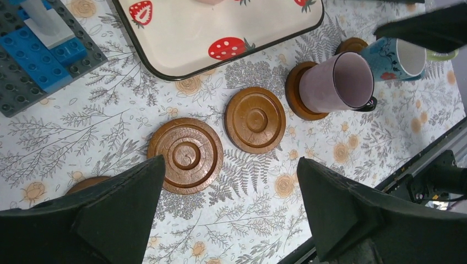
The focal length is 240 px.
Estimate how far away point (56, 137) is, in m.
0.286
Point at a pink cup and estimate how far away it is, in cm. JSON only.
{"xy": [326, 89], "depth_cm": 35.7}
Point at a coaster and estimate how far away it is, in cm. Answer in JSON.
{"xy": [185, 140], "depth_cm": 34.1}
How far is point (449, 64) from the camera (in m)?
0.646
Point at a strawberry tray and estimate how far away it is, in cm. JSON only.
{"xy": [190, 35], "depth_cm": 35.5}
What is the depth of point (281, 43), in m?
0.425
